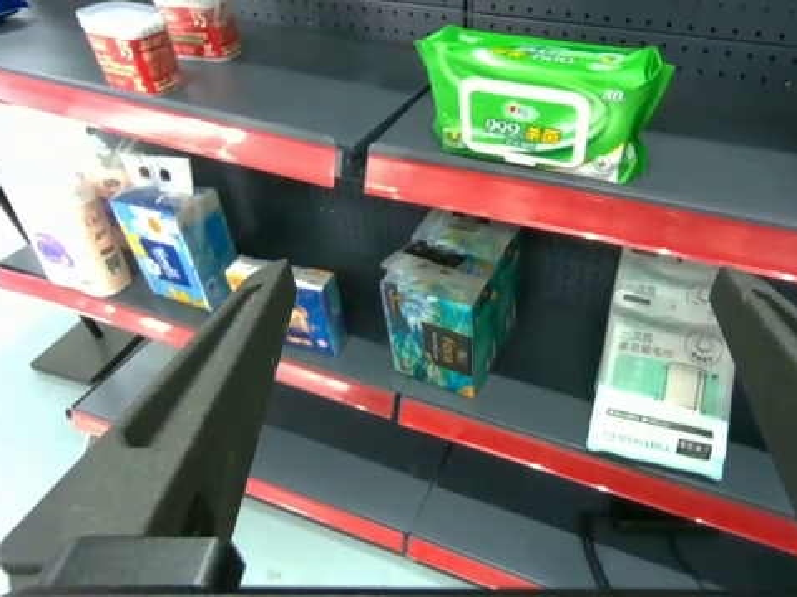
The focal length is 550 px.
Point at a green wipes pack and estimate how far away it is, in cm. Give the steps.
Pixel: (542, 100)
Edge pixels: (430, 94), (650, 116)
Span in pixels = sqrt((650 - 430)^2 + (116 - 94)^2) = 221 px
Actual span: about 19.0 cm
Distance from the camera = focal length * actual span / span in pixels = 550 * 19.0 / 221 = 47.3 cm
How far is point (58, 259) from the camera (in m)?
0.884
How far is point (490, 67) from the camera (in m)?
0.452
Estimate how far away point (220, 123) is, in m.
0.566
